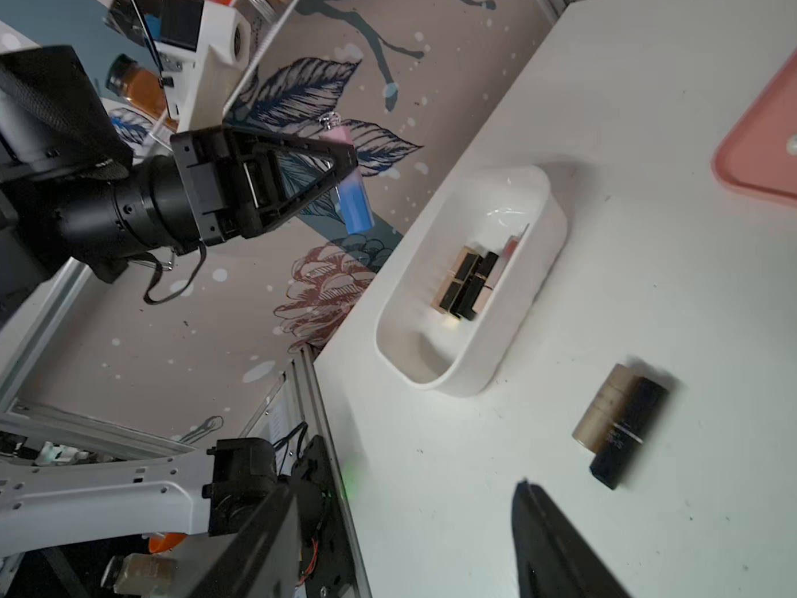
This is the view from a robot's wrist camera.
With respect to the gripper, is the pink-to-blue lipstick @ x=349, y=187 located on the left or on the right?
left
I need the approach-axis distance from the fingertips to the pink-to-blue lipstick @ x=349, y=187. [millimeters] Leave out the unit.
216
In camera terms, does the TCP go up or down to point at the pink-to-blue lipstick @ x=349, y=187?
up
